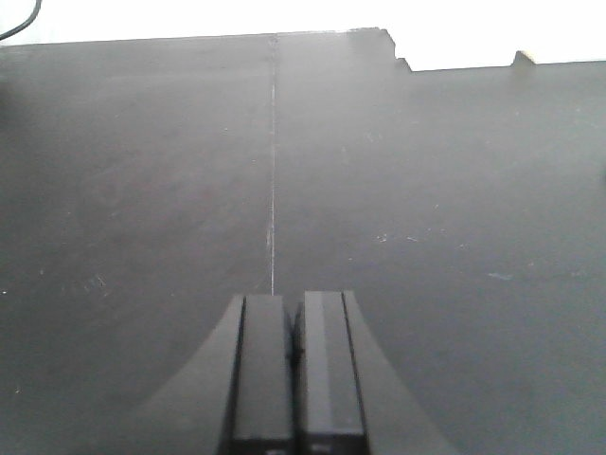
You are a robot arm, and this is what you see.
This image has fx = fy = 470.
800 millimeters — is the spot at pixel [396, 111] closer than that to the camera? Write 1 for yes and 0 for no.
1

400 millimeters — is the spot at pixel [424, 335] closer than that to the camera? Write 1 for yes and 0 for no.
1

50 millimeters — is the spot at pixel [216, 358] closer than that to the camera? Write 1 for yes and 0 for no.
0

1000 millimeters — is the spot at pixel [551, 100] closer than that to the camera? Write 1 for yes and 0 for no.
1

400 millimeters — is the spot at pixel [452, 328] closer than that to the camera? Write 1 for yes and 0 for no.
1

500 millimeters — is the spot at pixel [310, 223] closer than that to the camera? Write 1 for yes and 0 for no.
1

how far away is the spot at pixel [366, 129] from the camera in this shot
Tell me briefly.
It's roughly 481 millimeters from the lens.

